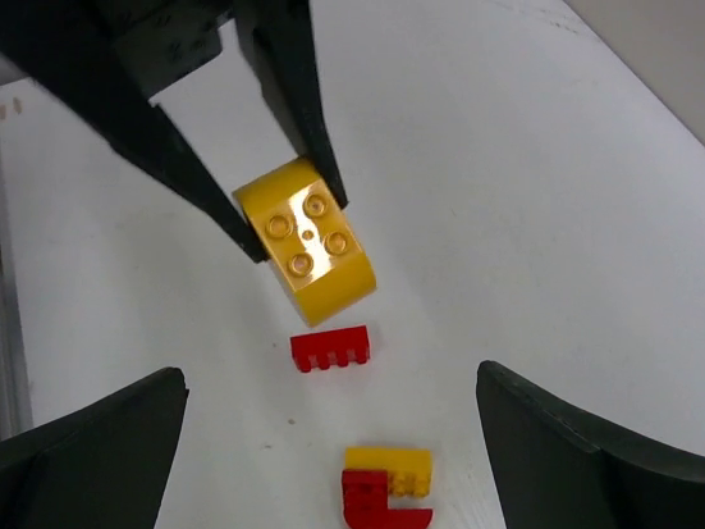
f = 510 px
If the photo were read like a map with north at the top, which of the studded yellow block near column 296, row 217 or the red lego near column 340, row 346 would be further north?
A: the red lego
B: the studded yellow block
B: the studded yellow block

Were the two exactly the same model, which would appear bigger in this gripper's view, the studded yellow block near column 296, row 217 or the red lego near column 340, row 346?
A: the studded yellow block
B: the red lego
A: the studded yellow block

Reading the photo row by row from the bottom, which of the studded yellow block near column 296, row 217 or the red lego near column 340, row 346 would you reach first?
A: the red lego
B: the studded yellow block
A: the red lego

